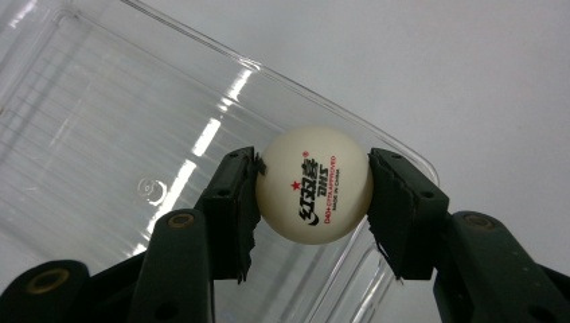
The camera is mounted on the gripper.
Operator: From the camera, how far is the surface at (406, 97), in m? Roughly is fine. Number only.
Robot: 0.19
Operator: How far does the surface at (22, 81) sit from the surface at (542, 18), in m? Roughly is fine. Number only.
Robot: 0.35
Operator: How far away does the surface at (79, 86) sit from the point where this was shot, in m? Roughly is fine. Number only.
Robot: 0.20
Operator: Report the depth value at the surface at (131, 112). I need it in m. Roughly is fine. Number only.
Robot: 0.19
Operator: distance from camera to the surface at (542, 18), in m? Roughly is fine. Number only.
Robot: 0.19
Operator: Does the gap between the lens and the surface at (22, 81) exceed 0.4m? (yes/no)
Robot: no
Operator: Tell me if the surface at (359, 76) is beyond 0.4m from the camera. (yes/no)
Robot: no
